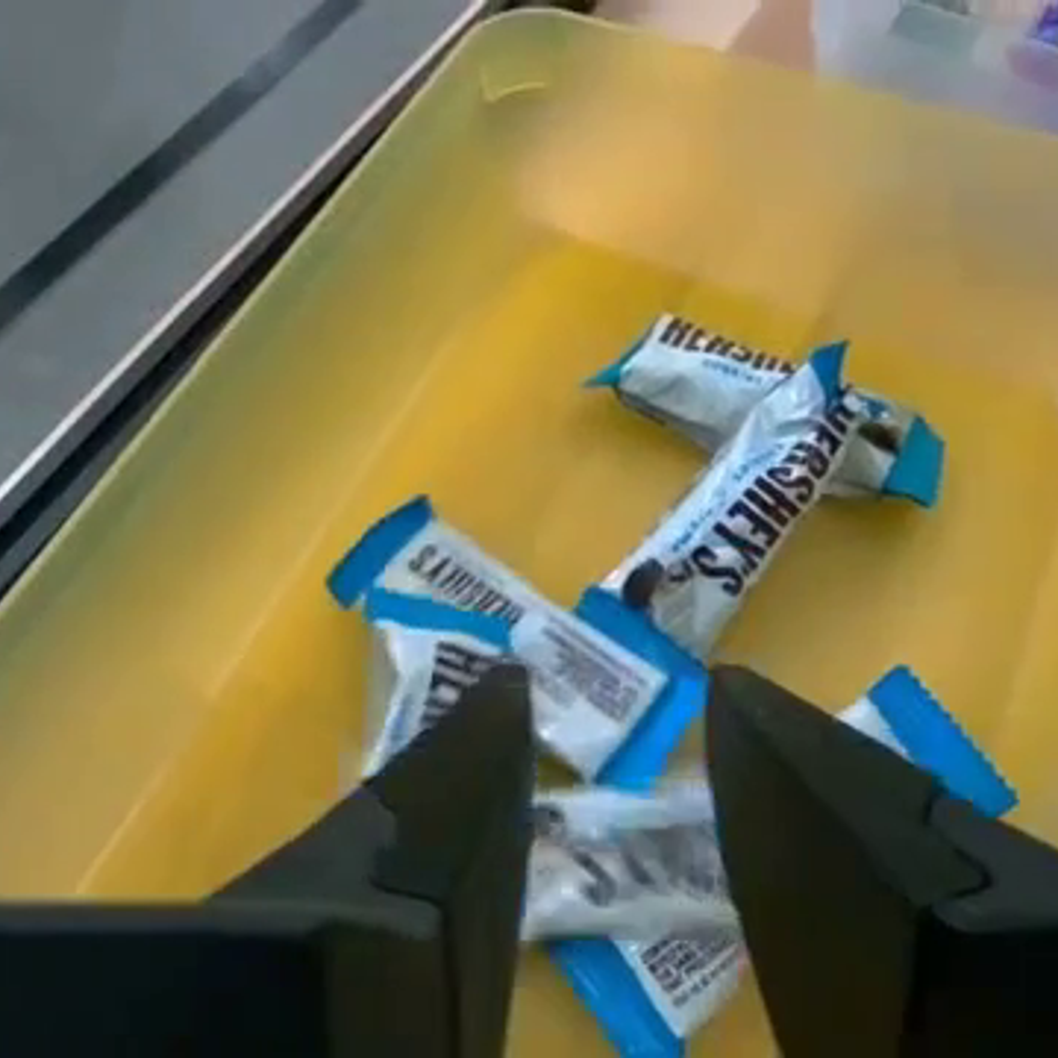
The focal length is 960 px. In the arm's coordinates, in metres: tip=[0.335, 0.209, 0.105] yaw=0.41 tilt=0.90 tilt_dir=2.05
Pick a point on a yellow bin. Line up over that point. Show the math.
Yellow bin: pixel (292, 559)
Spot straight below the gripper: (625, 878)
Offset right in the picture ≈ -0.080 m
Offset up in the picture ≈ 0.081 m
Picture right, in the arm's axes = (cos(yaw), sin(yaw)) = (cos(0.41), sin(0.41)) = (0.917, 0.399)
Picture up, in the arm's axes = (-sin(yaw), cos(yaw)) = (-0.399, 0.917)
Move = offset right * picture right + offset up * picture up = -0.080 * (0.917, 0.399) + 0.081 * (-0.399, 0.917) = (-0.106, 0.042) m
Target = tip + move = (0.335, 0.209) + (-0.106, 0.042) = (0.229, 0.251) m
Length of the move = sqrt((-0.106)^2 + 0.042^2) = 0.114 m
Lined up before moving (within 0.02 m)? 0.114 >= 0.02, so no
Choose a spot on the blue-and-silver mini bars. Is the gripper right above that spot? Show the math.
Blue-and-silver mini bars: pixel (745, 483)
Spot straight below the gripper: (625, 878)
Offset right in the picture ≈ 0.030 m
Offset up in the picture ≈ 0.082 m
Picture right, in the arm's axes = (cos(yaw), sin(yaw)) = (cos(0.41), sin(0.41)) = (0.917, 0.399)
Picture up, in the arm's axes = (-sin(yaw), cos(yaw)) = (-0.399, 0.917)
Move = offset right * picture right + offset up * picture up = 0.030 * (0.917, 0.399) + 0.082 * (-0.399, 0.917) = (-0.005, 0.087) m
Target = tip + move = (0.335, 0.209) + (-0.005, 0.087) = (0.330, 0.296) m
Length of the move = sqrt((-0.005)^2 + 0.087^2) = 0.087 m
Lined up (within 0.02 m)? 0.087 >= 0.02, so no
